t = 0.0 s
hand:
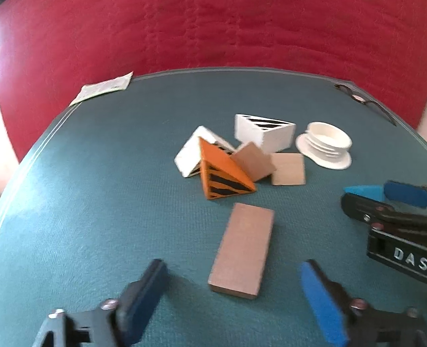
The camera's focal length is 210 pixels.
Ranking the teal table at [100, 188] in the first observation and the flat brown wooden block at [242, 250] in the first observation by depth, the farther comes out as the teal table.
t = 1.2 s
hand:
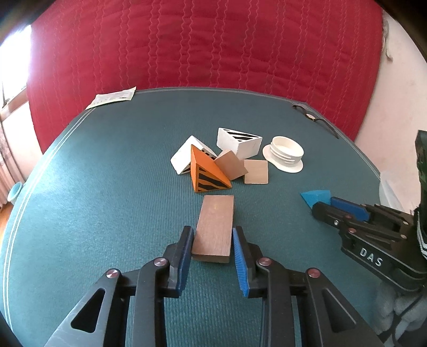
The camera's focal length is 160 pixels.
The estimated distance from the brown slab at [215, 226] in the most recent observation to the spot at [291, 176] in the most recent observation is 14 centimeters.
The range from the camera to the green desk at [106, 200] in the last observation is 15 centimeters.
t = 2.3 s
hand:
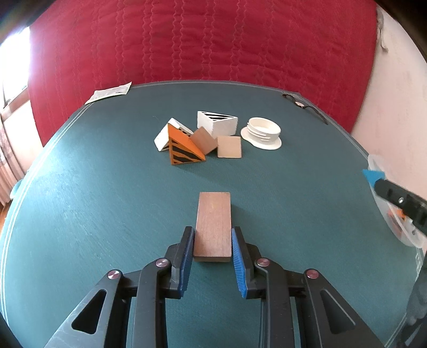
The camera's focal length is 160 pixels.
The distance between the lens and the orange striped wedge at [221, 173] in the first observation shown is 14 centimeters.
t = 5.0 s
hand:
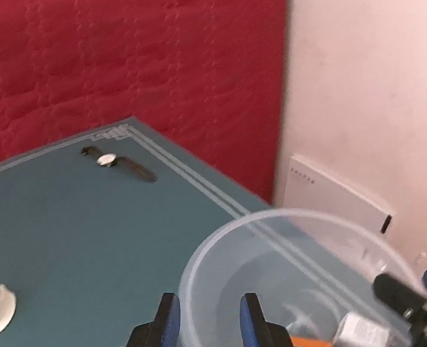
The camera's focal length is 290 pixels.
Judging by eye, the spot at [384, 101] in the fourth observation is 64 centimeters from the camera.
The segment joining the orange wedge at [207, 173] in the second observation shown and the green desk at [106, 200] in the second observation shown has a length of 11 centimeters.
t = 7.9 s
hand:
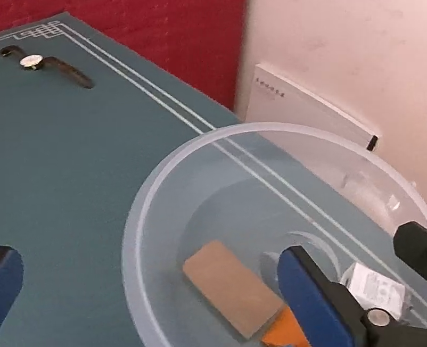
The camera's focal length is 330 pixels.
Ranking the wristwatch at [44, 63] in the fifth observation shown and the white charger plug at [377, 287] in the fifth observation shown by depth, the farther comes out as the wristwatch.
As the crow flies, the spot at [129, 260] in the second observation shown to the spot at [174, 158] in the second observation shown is 12 centimeters.
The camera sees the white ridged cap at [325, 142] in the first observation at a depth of 18 centimeters.
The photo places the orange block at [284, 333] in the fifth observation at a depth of 16 centimeters.
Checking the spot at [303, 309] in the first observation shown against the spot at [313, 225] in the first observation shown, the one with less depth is the spot at [303, 309] in the first observation shown.
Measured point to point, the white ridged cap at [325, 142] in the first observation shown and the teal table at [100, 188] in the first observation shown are 22 centimeters apart.
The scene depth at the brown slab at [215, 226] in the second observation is 12 centimeters.
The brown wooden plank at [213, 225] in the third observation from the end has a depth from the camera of 12 centimeters.
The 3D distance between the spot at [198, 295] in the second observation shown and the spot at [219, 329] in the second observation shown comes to 3 centimeters.
